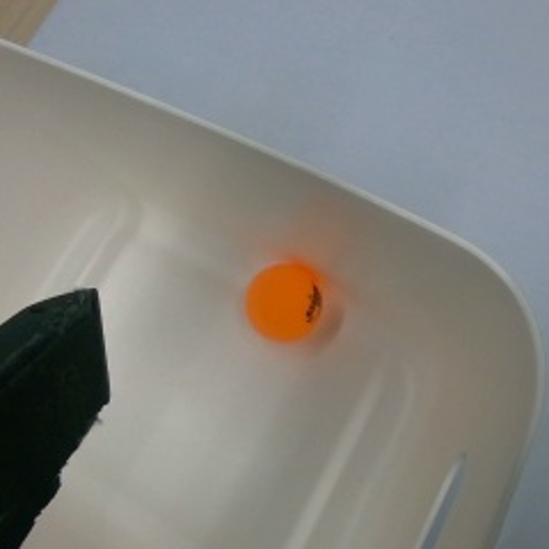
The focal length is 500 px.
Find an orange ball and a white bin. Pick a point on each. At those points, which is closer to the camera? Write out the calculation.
Orange ball: at (287, 303), depth ≈ 25.1 cm
White bin: at (460, 245), depth ≈ 12.7 cm
Depths: 12.7 < 25.1
Closer to the camera: white bin
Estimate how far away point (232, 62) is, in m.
0.333
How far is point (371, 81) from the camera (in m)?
0.313
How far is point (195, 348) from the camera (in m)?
0.285
